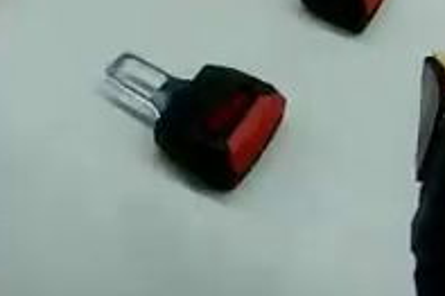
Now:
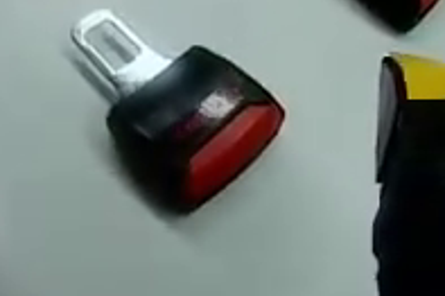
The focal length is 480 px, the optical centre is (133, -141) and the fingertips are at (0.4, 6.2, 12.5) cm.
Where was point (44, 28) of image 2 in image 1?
[75, 77]
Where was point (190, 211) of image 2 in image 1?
[233, 187]
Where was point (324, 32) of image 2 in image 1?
[296, 43]
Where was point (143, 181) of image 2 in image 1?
[190, 174]
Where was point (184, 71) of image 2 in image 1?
[203, 80]
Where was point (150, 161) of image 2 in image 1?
[195, 151]
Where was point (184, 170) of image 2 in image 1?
[224, 148]
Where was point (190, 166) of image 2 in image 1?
[229, 143]
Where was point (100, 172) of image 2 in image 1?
[153, 176]
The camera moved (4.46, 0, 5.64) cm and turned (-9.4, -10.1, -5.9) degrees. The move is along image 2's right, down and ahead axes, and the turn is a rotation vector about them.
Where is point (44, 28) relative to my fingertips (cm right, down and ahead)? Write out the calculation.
Same point in image 1: (75, 77)
Lens distortion: large, but it mostly cancels out here
Without the rotation = (75, 77) rotated by (9.4, 10.1, 5.9) degrees = (144, -16)
Disparity in x = 144 − 44 = 100 px
Pixels from centre = 144 − 133 = 11 px
Depth = (focal length × move right − pixels from centre × move ahead) ÷ disparity = (480 × 4.46 − 11 × 5.64) ÷ 100 = (2140.8 − 62.04) ÷ 100 = 2078.76 ÷ 100 = 20.8 cm
Right of the camera ≈ -4.1 cm
Down from the camera ≈ 7.8 cm
Offset = (right, down, depth) − fingertips = (-4.1, 7.8, 20.8) − (0.4, 6.2, 12.5) = (-4.5, 1.6, 8.3) cm
Would the fingertips close on that exact spot? no
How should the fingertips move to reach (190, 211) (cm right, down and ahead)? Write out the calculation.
Same point in image 1: (233, 187)
Lens distortion: large, but it mostly cancels out here
Without the rotation = (233, 187) rotated by (9.4, 10.1, 5.9) degrees = (282, 106)
Disparity in y = 106 − 211 = -105 px
Pixels from centre = 106 − (-141) = 247 px
Depth = (focal length × move down − pixels from centre × move ahead) ÷ disparity = (480 × 0 − 247 × 5.64) ÷ (-105) = (0 − 1393.08) ÷ (-105) = -1393.08 ÷ (-105) = 13.3 cm
Right of the camera ≈ 2.0 cm
Down from the camera ≈ 12.3 cm
Offset = (right, down, depth) − fingertips = (2.0, 12.3, 13.3) − (0.4, 6.2, 12.5) = (1.6, 6.1, 0.8) cm
Would the fingertips close on that exact spot? no
